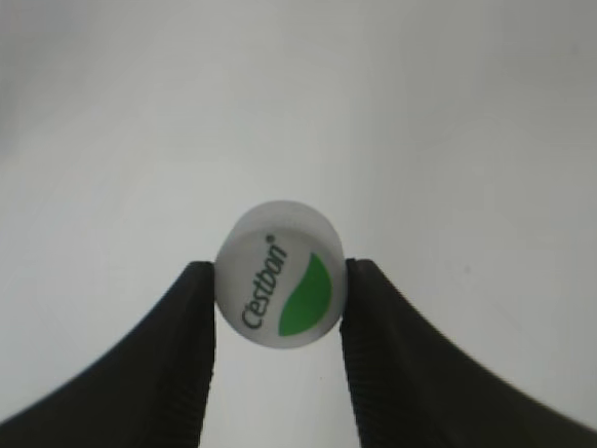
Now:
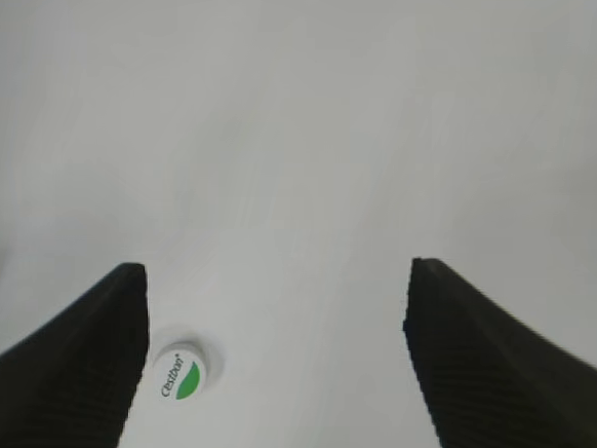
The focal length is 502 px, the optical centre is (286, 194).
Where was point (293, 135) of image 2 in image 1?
out of view
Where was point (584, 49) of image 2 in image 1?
out of view
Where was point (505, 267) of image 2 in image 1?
out of view
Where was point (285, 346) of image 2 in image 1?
[302, 30]
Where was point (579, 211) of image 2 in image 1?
out of view
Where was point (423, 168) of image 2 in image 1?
out of view
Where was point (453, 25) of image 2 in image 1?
out of view
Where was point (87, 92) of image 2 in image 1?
out of view
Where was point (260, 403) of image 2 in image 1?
[282, 101]
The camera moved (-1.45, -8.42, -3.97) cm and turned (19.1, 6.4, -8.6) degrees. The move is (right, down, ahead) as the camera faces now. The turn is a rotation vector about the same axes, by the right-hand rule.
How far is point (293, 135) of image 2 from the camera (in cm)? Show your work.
Match in image 1: out of view, so can't triangulate
Depth by eye: about 29.7 cm
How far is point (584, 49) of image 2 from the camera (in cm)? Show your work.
Match in image 1: out of view, so can't triangulate
Depth by eye: about 32.0 cm
